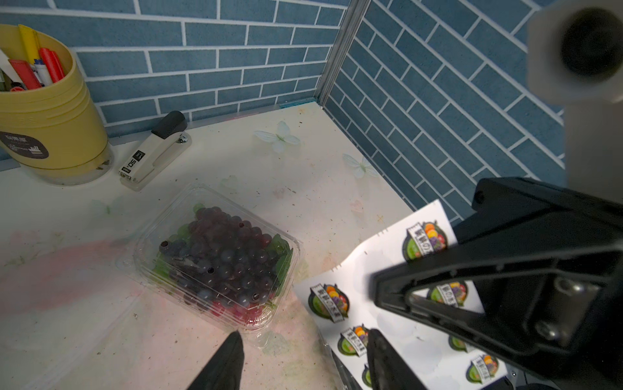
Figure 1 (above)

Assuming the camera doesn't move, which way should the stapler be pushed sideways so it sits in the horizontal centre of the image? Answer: Right
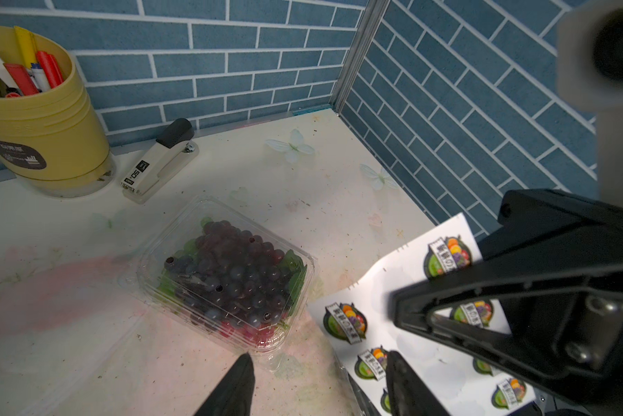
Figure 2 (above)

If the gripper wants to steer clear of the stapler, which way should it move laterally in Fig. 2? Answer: Right
